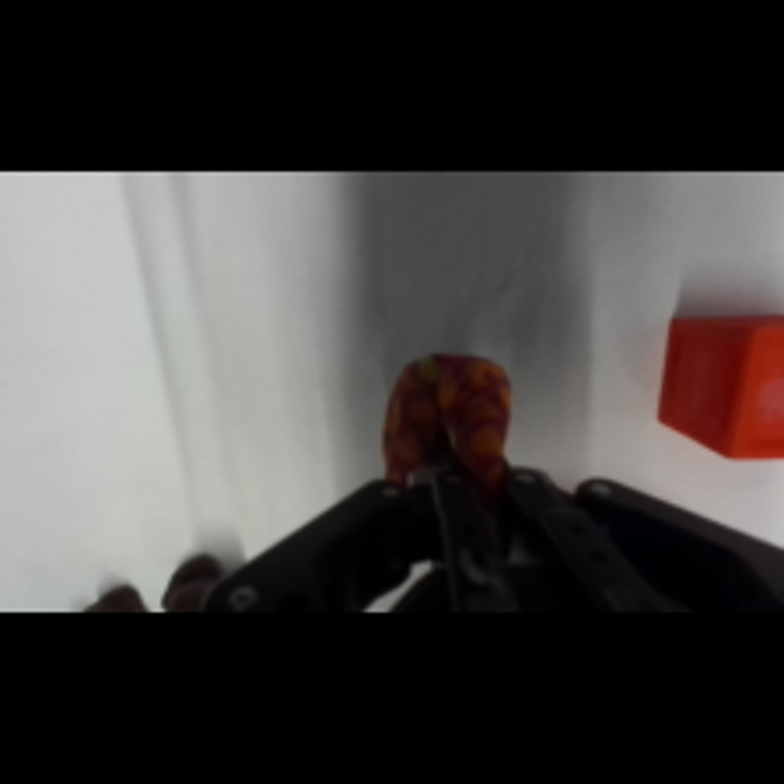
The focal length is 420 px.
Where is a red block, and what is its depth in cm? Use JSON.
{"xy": [722, 390], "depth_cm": 18.0}
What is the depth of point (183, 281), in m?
0.221
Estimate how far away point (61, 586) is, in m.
0.266
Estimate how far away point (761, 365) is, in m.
0.168
